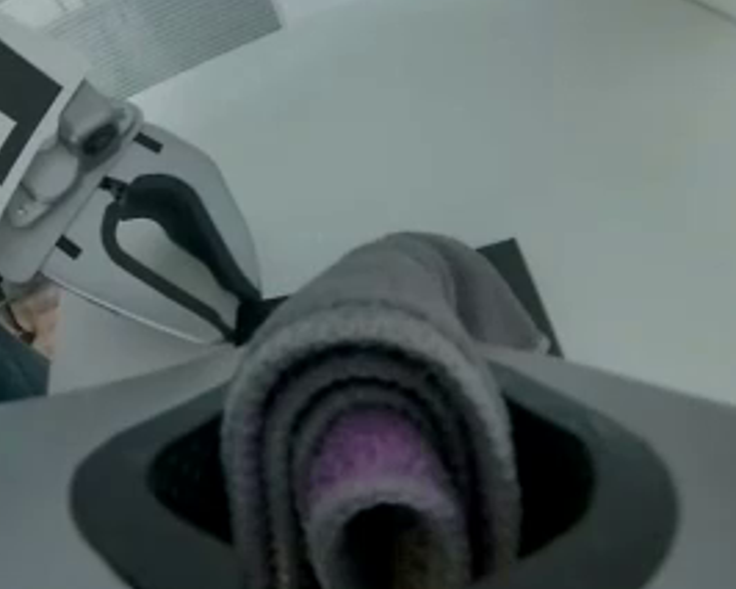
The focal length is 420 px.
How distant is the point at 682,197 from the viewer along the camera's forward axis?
0.657 ft

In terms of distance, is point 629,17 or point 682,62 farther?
point 629,17

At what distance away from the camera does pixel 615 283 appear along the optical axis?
19.7 centimetres

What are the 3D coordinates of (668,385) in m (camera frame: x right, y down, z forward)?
(0.131, 0.049, 0.173)

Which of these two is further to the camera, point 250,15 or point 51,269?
point 250,15

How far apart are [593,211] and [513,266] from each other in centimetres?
6.3

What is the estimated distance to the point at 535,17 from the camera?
297 mm

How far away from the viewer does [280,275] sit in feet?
0.830

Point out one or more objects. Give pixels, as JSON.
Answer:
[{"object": "rolled grey cloth", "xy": [361, 405]}]

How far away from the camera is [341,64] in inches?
13.15

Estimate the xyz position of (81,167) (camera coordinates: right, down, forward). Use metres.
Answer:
(-0.137, -0.050, 0.170)

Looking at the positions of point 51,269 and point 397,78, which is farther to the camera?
point 397,78

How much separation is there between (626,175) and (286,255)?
211 millimetres

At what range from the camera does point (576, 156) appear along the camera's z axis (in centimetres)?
23.0

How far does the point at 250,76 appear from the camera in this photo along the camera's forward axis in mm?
366

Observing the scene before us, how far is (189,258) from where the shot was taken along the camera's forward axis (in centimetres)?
26.9

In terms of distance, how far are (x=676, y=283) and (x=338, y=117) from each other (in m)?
0.253

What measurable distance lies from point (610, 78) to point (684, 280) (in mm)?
162
